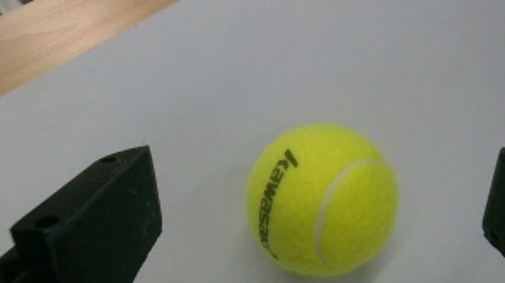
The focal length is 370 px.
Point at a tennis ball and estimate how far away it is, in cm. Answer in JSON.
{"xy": [321, 193], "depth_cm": 13.4}
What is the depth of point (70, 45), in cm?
27.1
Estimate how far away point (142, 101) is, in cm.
22.4
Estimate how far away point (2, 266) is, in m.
0.06
